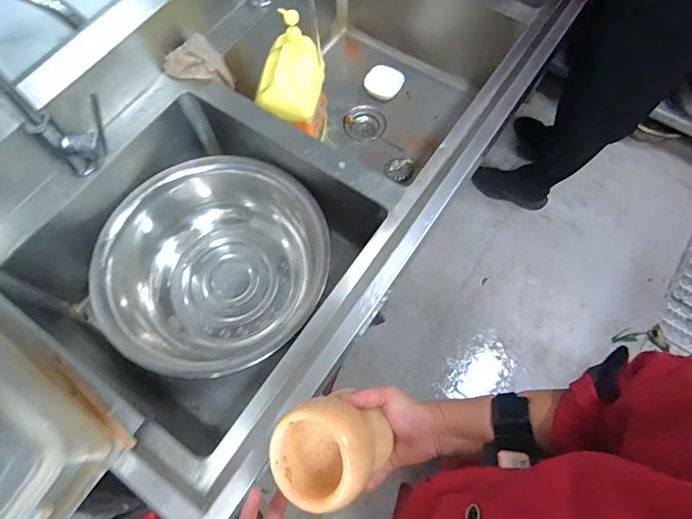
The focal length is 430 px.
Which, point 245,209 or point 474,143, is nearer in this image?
point 474,143

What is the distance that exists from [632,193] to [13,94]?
194.3 centimetres

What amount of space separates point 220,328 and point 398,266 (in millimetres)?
457

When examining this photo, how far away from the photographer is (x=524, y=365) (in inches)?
57.42

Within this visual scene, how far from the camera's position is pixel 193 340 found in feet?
3.046

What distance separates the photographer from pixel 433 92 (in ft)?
3.967

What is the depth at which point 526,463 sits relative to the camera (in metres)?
0.397

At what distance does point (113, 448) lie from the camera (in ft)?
2.038

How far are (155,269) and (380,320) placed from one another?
0.799 meters

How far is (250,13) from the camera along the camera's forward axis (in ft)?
3.368

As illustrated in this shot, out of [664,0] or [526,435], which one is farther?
[664,0]

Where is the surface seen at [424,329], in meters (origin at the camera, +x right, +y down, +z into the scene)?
(0.277, 0.248, 1.511)

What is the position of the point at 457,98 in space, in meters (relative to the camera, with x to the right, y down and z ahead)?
(0.310, -0.450, 1.192)

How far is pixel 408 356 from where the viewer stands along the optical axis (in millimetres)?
1472

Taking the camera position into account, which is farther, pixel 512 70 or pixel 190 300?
pixel 190 300

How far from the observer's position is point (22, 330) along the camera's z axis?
69.0 centimetres

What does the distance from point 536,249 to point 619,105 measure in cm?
54.8

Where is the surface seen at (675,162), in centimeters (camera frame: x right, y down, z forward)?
(132.9, -39.2, 172.6)

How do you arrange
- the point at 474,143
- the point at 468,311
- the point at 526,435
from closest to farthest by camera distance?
the point at 526,435, the point at 474,143, the point at 468,311

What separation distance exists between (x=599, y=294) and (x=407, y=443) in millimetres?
1369

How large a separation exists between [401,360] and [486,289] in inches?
16.47

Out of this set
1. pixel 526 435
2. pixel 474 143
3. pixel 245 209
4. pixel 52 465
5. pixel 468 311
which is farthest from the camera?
pixel 468 311

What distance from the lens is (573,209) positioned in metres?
1.686
